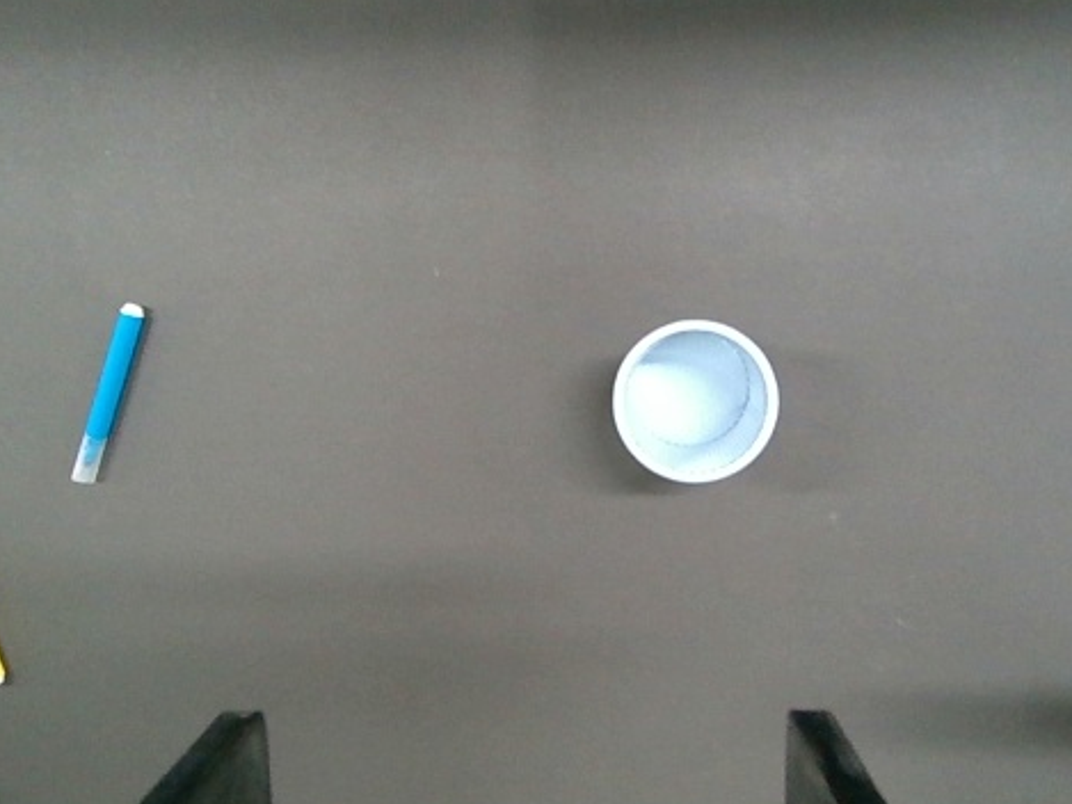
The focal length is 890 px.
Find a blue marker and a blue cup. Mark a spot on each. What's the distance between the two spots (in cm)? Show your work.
Blue marker: pixel (110, 391), depth ≈ 61.2 cm
Blue cup: pixel (696, 400), depth ≈ 57.4 cm
Gap in the image plane ≈ 40.1 cm
Depth gap = 61.2 − 57.4 = 3.8 cm
Distance = √(gap in the image plane² + depth gap²) = √(40.1² + 3.8²) = 40.3 cm
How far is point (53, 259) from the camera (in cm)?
61.2
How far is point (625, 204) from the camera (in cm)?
57.4
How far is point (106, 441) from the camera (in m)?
0.63
